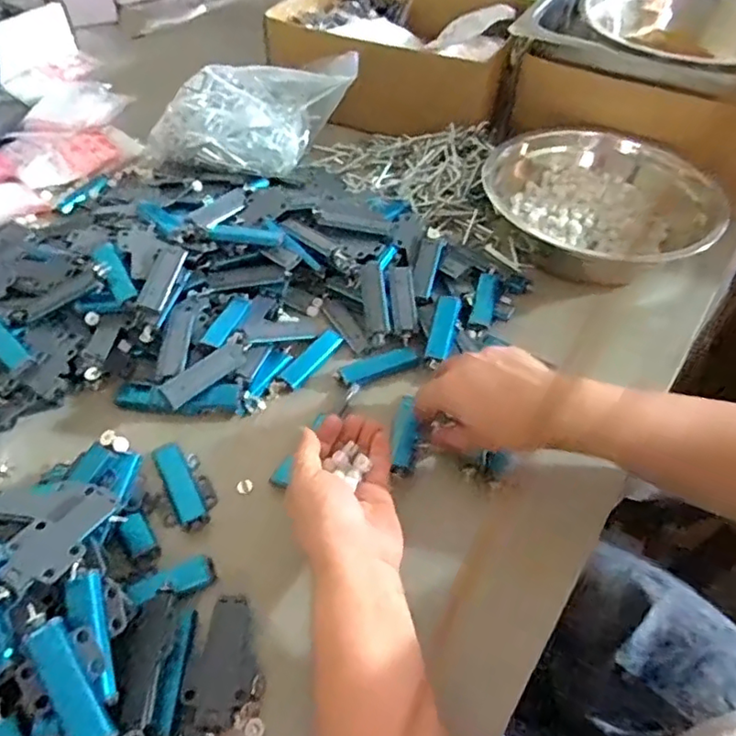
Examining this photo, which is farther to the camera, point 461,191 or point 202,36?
point 202,36

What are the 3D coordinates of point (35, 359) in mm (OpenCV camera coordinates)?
(-284, -7, 513)

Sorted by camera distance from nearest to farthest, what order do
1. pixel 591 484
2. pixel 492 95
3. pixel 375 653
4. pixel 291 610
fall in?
pixel 375 653 → pixel 291 610 → pixel 591 484 → pixel 492 95

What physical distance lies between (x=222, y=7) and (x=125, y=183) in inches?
23.36

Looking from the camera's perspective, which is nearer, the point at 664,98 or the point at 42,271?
the point at 42,271

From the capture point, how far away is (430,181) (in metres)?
0.700

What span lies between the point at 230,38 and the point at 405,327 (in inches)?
34.64

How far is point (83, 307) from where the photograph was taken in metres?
0.537

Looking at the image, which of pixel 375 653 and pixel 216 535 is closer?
pixel 375 653

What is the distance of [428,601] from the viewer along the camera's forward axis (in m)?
0.455

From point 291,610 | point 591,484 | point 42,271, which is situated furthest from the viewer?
point 42,271

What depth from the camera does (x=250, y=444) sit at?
506 mm

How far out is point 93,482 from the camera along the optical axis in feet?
1.422

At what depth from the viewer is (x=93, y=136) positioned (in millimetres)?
756

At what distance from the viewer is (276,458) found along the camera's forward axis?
1.626ft

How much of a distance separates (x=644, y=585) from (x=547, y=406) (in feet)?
0.977

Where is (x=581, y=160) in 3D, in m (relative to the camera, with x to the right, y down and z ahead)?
(0.262, -0.254, 0.722)

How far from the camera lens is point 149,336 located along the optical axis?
53.6 centimetres

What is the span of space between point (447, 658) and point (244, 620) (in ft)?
0.499

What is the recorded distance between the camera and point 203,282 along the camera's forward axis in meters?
0.591

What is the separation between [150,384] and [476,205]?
0.417 m

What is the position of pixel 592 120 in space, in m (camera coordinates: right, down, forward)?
(0.285, -0.314, 0.745)

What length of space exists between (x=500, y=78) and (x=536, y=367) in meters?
0.476
